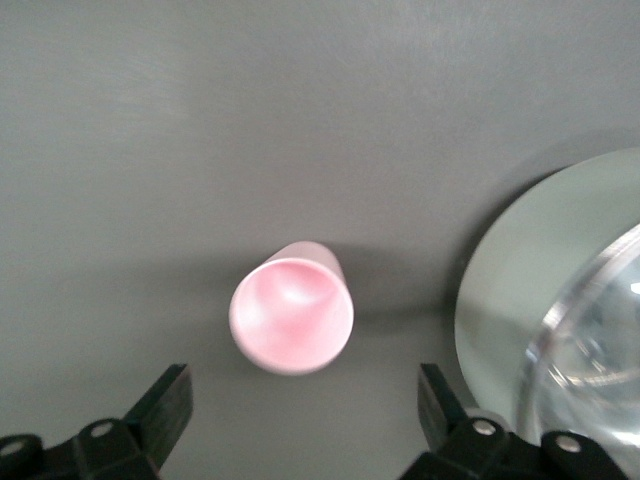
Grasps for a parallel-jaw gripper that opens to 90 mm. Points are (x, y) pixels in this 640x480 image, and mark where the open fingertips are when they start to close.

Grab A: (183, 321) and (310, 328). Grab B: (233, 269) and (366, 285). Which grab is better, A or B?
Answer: B

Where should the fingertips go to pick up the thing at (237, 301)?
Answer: [[234, 279], [359, 316]]

